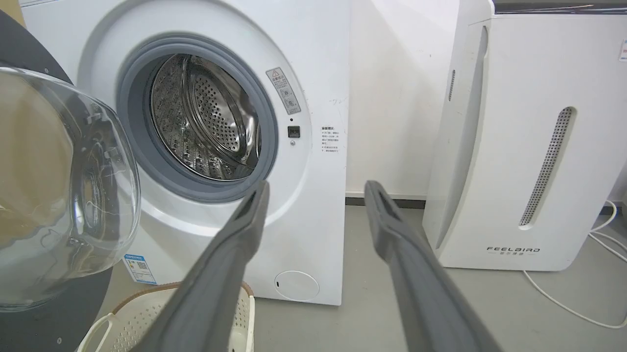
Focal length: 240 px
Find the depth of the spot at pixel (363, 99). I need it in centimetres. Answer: 86.4 centimeters
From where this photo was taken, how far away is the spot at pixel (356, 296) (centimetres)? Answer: 67.0 centimeters
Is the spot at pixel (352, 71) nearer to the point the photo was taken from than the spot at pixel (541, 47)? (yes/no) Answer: no
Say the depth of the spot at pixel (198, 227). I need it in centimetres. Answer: 57.4 centimeters
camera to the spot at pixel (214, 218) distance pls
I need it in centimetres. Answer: 56.1 centimeters
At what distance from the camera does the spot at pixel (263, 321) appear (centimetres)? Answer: 61.2 centimeters
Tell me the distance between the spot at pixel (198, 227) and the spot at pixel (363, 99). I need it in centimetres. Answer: 66.8 centimeters
